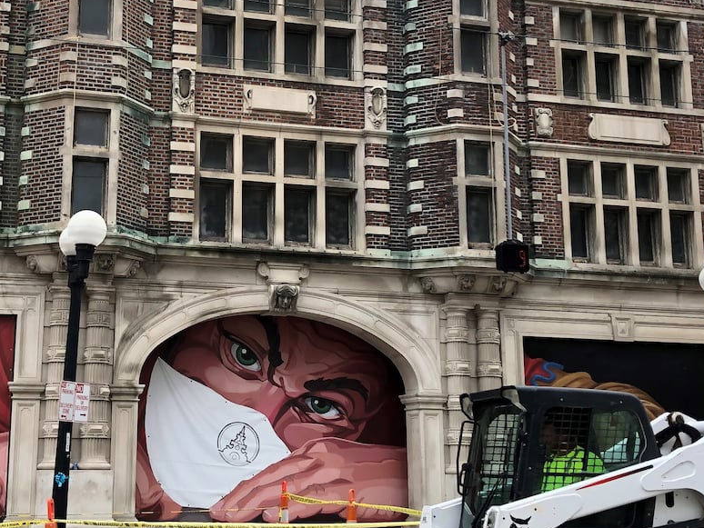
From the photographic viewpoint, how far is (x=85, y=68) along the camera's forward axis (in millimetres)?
19241

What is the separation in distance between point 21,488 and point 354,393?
22.3 feet

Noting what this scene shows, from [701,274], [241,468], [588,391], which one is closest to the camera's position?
[588,391]

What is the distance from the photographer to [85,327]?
62.0ft

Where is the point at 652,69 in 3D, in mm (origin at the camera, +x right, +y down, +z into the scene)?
(6412, -4192, 24113)

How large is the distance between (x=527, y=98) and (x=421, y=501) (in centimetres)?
845

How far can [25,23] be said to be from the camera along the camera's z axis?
65.5 ft

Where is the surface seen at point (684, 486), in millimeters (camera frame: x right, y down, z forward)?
(2558, 1723, 8823)

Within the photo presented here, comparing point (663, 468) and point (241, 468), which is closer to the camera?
point (663, 468)

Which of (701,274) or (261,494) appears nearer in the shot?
(701,274)

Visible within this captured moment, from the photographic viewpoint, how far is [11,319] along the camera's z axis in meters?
19.0

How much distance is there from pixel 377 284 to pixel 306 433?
3.21 m

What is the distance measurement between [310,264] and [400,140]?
10.8 feet

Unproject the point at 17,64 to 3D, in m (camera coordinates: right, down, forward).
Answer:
(-6.22, -3.73, 19.80)

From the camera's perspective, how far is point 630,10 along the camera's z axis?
951 inches

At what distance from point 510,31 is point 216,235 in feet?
24.7

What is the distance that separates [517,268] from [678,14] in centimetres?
889

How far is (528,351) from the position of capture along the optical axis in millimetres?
22213

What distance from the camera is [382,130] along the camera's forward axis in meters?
22.0

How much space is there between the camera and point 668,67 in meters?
24.6

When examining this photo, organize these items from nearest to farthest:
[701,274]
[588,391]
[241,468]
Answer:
1. [588,391]
2. [701,274]
3. [241,468]

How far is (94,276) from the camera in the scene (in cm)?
1885

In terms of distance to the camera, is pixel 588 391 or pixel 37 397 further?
pixel 37 397
